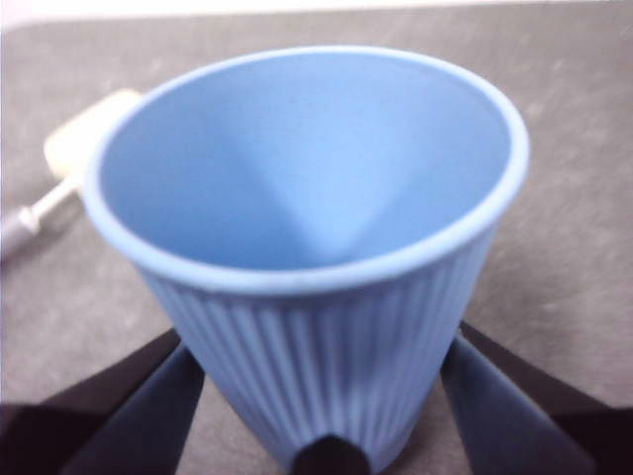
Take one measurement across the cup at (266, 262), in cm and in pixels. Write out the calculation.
Real span ≈ 8.1 cm
Opposite edges: (214, 382), (361, 47)
Span in pixels = sqrt((361 - 214)^2 + (382 - 47)^2) = 366 px
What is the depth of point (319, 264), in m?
0.144
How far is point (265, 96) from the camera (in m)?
0.113
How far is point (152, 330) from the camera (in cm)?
21.7
